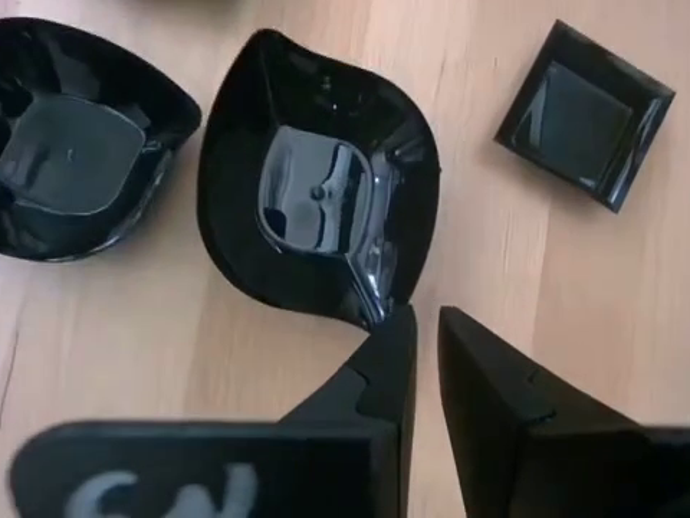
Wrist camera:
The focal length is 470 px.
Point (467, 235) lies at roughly 20.0 centimeters from the camera.
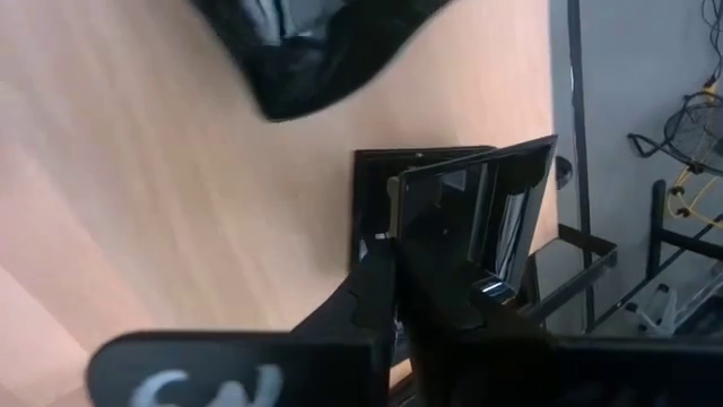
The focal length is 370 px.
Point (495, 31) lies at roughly 15.7 centimeters from the camera.
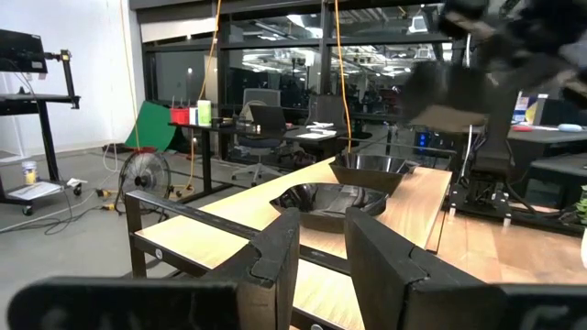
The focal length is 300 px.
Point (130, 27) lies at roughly 435.2 centimeters from the camera.
